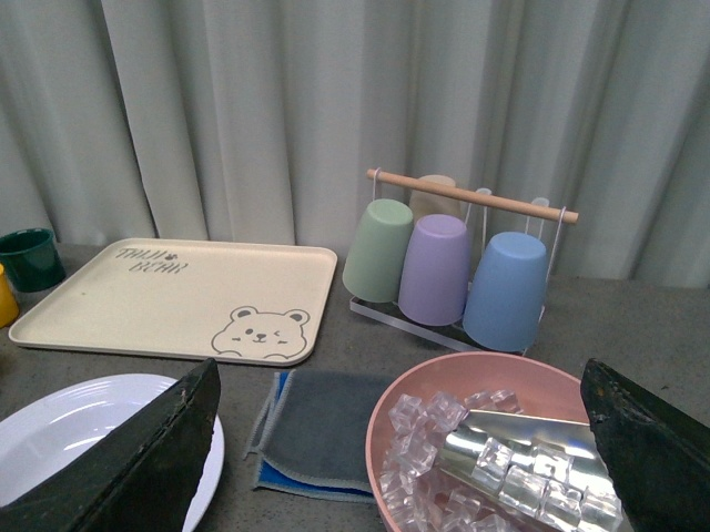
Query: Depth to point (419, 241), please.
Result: Approx. 18.1 inches
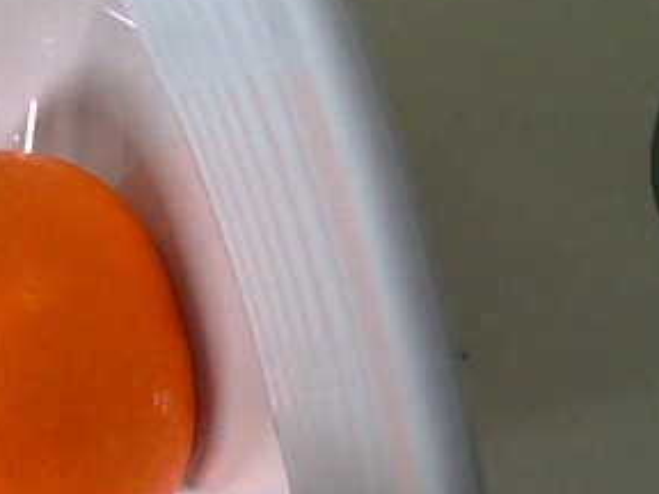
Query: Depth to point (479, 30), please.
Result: Approx. 5.2 inches
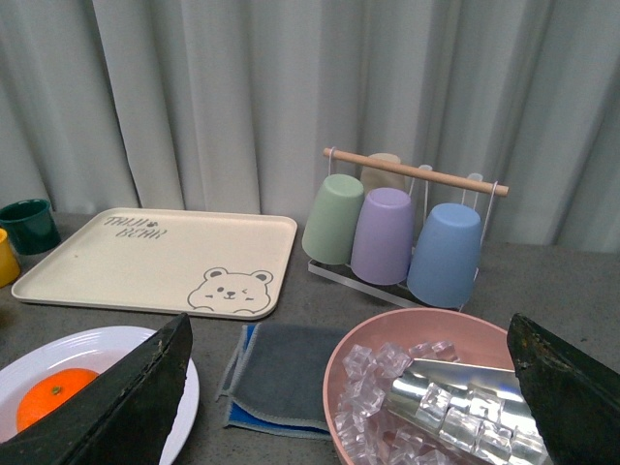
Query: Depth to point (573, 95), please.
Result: Approx. 22.5 inches
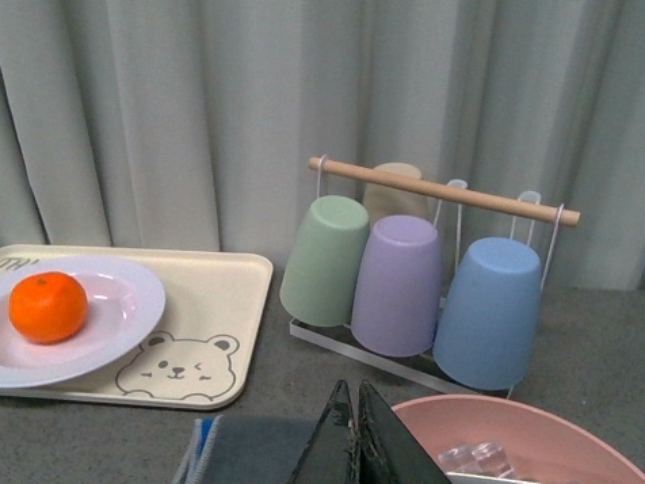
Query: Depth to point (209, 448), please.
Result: Approx. 16.2 inches
